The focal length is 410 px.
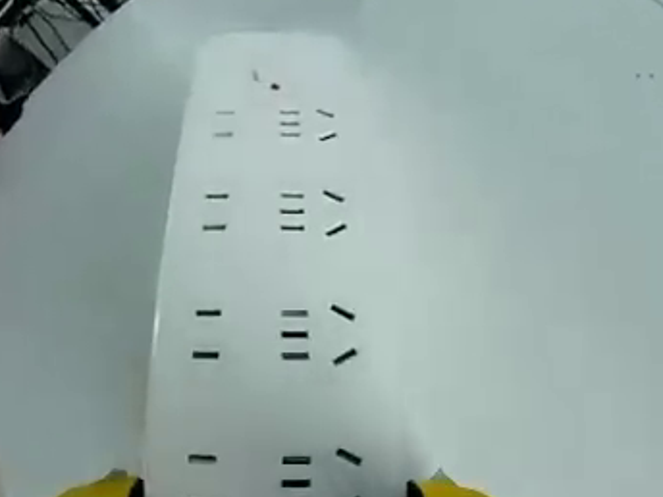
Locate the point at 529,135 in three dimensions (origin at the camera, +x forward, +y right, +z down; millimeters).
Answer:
(165, 90, -53)

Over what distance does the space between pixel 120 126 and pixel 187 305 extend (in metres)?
0.24

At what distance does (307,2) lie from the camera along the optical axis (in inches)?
10.93

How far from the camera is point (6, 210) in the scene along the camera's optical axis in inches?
12.41

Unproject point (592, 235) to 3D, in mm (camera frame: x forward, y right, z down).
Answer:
(136, 103, -8)

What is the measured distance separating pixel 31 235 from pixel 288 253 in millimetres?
268

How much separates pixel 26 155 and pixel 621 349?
526mm

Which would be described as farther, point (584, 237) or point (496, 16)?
point (496, 16)

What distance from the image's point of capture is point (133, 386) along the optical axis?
16.9cm

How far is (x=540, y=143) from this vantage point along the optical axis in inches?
6.34

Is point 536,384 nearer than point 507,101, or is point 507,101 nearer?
point 536,384

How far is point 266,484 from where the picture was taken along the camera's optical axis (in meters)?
0.09

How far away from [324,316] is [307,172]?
0.06m

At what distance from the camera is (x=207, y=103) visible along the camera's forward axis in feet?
0.56

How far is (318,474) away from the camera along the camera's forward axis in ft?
0.30

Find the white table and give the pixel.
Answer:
(623,218)

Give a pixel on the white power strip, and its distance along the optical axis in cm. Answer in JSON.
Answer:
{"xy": [272, 274], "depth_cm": 12.4}

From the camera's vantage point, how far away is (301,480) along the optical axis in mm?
90
